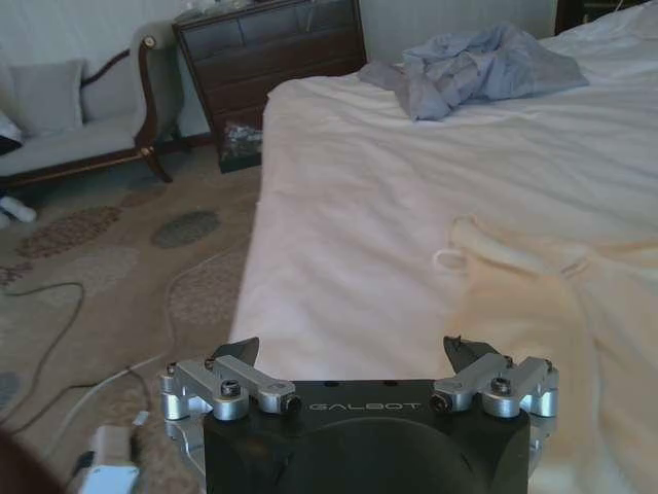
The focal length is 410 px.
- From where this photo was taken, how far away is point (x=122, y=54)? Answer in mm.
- Approximately 2873 millimeters.
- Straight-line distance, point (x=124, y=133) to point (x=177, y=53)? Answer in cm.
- Approximately 75.2 centimeters.
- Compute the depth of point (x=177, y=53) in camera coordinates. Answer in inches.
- Approximately 111.6 inches.
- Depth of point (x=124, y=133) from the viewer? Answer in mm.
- Approximately 2533 millimeters.
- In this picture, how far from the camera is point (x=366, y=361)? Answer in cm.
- Approximately 33.5 centimeters.
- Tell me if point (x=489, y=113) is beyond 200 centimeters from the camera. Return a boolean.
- False
